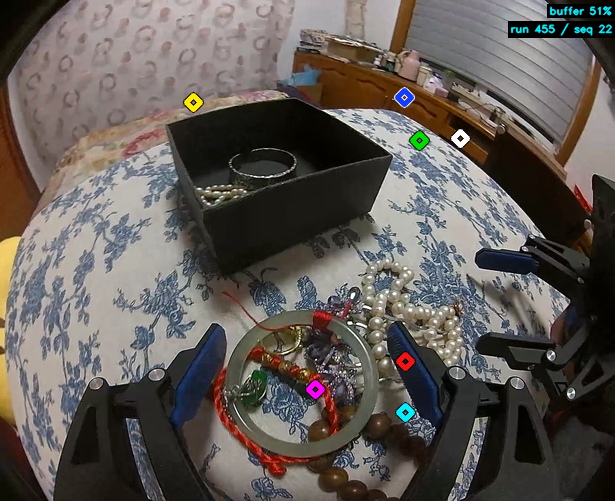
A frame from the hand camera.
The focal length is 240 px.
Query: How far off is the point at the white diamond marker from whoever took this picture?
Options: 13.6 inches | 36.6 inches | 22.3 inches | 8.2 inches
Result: 36.6 inches
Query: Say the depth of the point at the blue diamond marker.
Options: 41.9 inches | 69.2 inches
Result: 41.9 inches
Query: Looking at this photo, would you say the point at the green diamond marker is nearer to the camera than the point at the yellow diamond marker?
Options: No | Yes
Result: Yes
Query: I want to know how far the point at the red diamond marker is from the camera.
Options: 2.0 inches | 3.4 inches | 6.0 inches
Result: 3.4 inches
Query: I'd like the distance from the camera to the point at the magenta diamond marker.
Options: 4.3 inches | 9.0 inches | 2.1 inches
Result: 4.3 inches
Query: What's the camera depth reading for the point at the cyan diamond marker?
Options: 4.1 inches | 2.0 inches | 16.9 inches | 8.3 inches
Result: 4.1 inches
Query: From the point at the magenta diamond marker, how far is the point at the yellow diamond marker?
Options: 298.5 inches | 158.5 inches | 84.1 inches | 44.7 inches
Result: 84.1 inches
